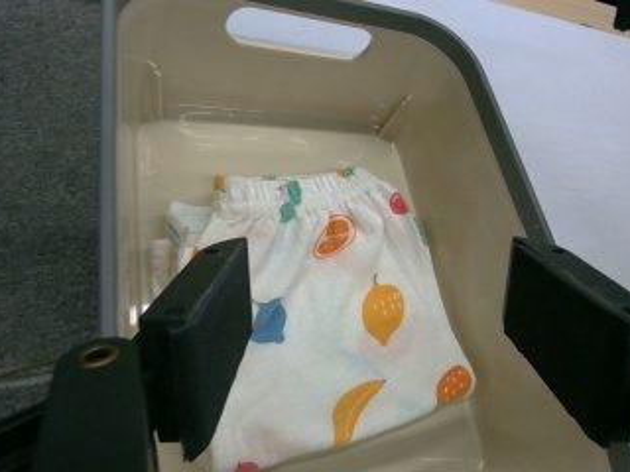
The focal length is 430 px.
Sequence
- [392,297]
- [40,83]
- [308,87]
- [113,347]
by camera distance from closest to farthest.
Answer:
[113,347] < [392,297] < [308,87] < [40,83]

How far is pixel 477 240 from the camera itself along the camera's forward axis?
0.242 metres

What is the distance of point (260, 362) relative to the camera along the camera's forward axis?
20.8 centimetres

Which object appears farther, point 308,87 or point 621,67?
point 621,67

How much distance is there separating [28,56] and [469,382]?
113.5 cm

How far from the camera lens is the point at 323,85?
0.273m

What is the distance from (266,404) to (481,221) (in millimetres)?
151

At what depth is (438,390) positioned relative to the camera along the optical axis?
0.227 m

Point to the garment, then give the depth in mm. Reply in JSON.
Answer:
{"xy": [341, 303], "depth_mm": 235}

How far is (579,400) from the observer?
73 mm

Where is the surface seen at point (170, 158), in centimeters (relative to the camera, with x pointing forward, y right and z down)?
(25.2, -8.3, -4.5)

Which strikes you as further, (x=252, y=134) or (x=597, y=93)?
(x=597, y=93)

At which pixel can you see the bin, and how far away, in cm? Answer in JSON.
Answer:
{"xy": [477, 109], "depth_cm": 24.0}

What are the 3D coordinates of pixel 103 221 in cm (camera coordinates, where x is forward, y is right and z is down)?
(13.8, -6.6, -0.5)

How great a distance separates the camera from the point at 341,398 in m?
0.213

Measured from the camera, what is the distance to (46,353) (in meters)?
0.759

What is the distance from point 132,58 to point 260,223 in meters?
0.099

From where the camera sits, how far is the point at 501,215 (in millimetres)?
225

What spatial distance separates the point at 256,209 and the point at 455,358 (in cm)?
14.0
